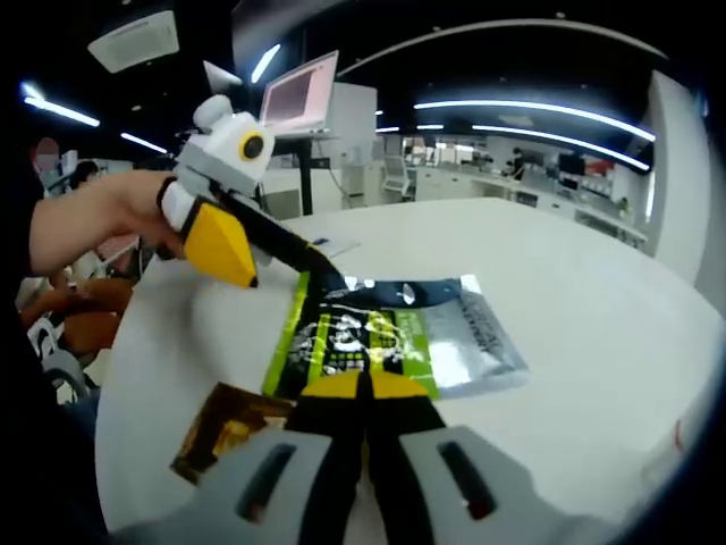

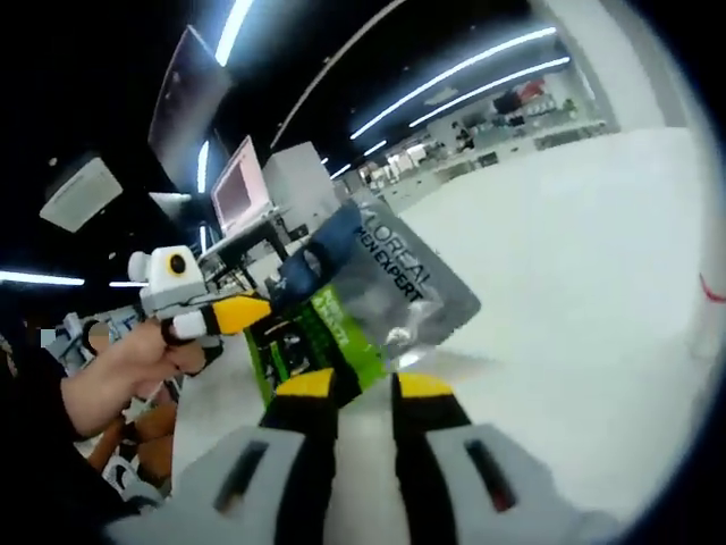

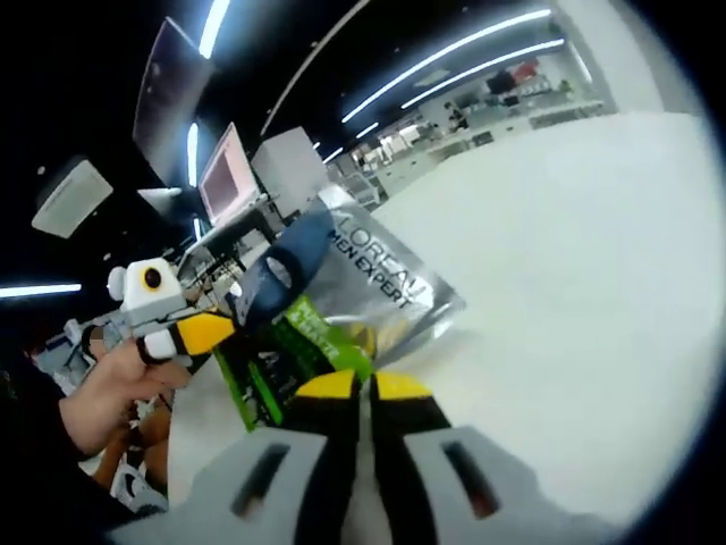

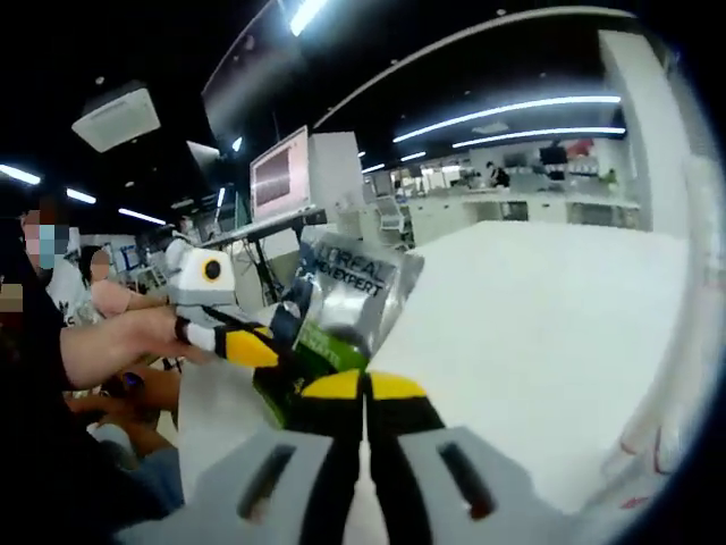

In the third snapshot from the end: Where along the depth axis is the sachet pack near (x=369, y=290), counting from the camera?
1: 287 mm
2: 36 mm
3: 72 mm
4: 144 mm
4
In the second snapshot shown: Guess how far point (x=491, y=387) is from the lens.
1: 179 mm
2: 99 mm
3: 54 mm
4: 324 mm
2
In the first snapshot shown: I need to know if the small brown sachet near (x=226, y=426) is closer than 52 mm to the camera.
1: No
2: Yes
1
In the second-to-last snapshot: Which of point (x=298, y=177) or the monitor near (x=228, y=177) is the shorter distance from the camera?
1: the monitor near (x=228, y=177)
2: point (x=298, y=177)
1
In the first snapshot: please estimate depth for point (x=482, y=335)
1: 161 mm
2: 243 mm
1
